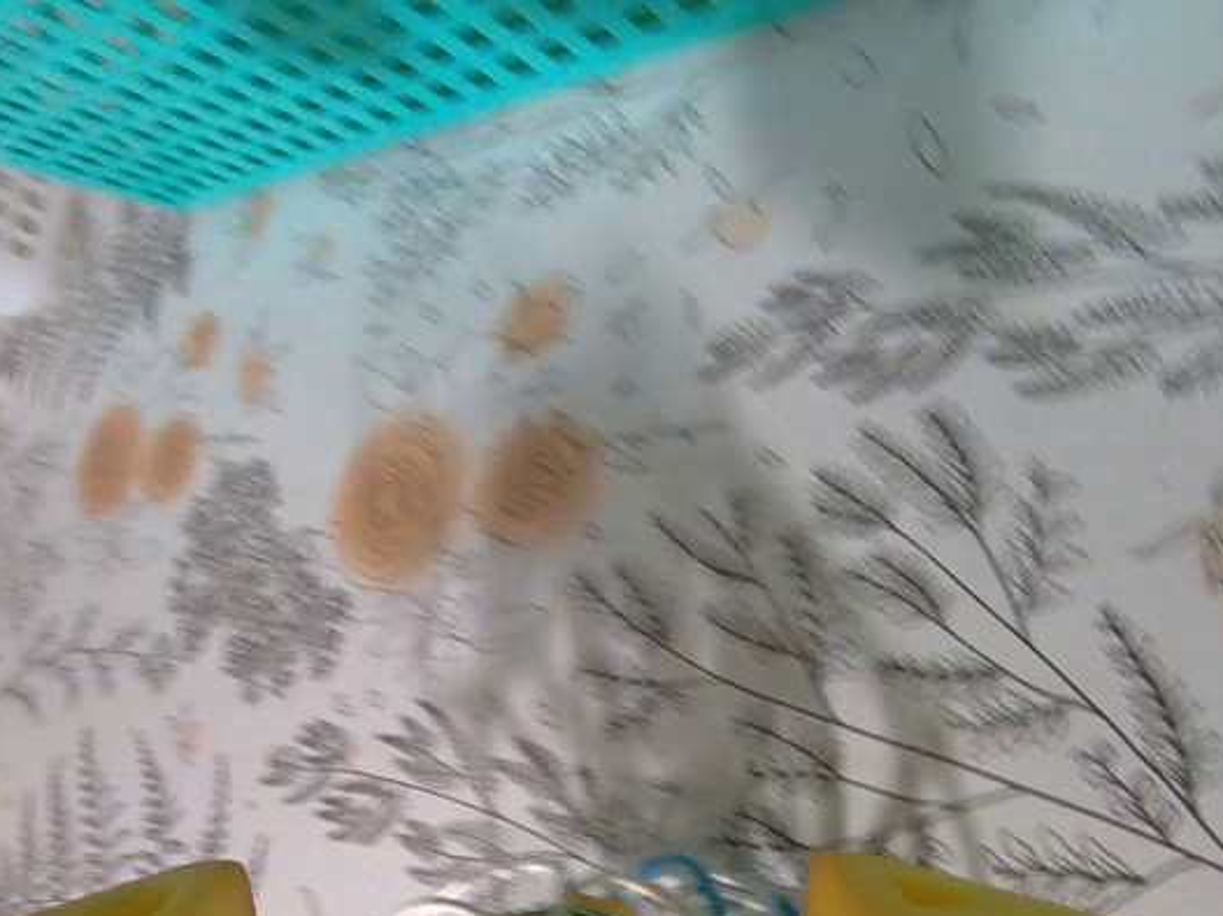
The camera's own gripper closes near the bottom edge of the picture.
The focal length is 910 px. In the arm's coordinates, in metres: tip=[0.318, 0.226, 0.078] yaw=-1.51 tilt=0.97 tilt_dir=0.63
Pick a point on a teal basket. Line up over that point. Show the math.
Teal basket: pixel (173, 103)
Going straight down, the gripper lands at: (784, 886)
Offset right in the picture ≈ -0.107 m
Offset up in the picture ≈ 0.179 m
Picture right, in the arm's axes = (cos(yaw), sin(yaw)) = (cos(-1.51), sin(-1.51)) = (0.061, -0.998)
Picture up, in the arm's axes = (-sin(yaw), cos(yaw)) = (0.998, 0.061)
Move = offset right × picture right + offset up × picture up = -0.107 × (0.061, -0.998) + 0.179 × (0.998, 0.061) = (0.172, 0.118) m
Target = tip + move = (0.318, 0.226) + (0.172, 0.118) = (0.490, 0.344) m
Distance to move = √(0.172² + 0.118²) = 0.209 m
Lined up before moving (within 0.02 m)? 0.209 ≥ 0.02, so no
